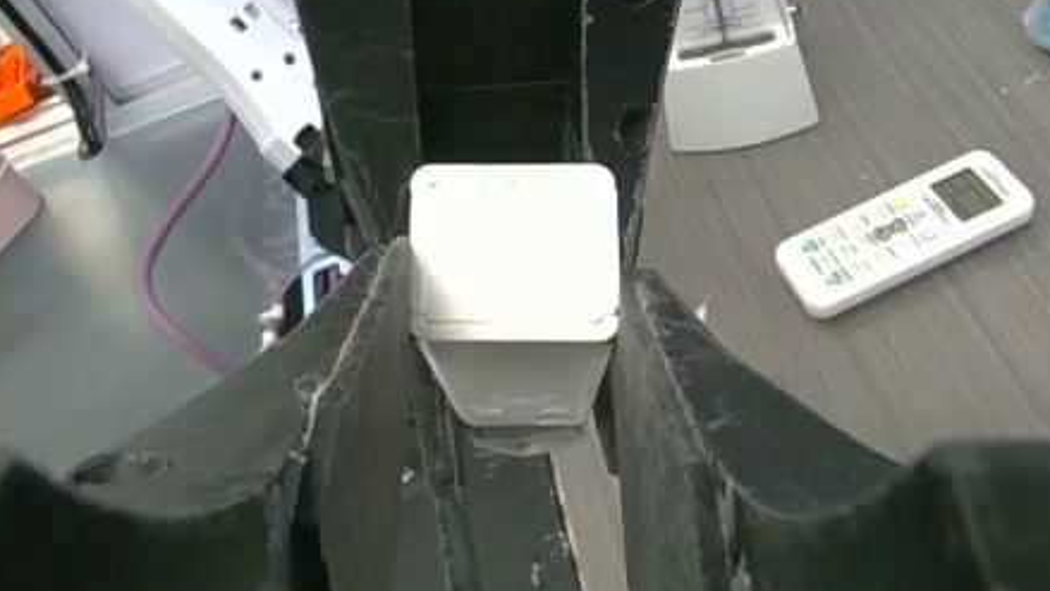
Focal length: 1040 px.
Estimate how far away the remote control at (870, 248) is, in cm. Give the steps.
True size ≈ 13.0 cm
Edges: (793, 286), (1014, 179)
Size in pixels = sqrt((1014 - 793)^2 + (286 - 179)^2) = 246 px
Depth = focal length * true size / size in pixels = 1040 * 13.0 / 246 = 55.0 cm
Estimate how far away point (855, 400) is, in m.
0.51
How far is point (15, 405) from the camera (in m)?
0.66
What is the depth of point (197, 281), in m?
0.69
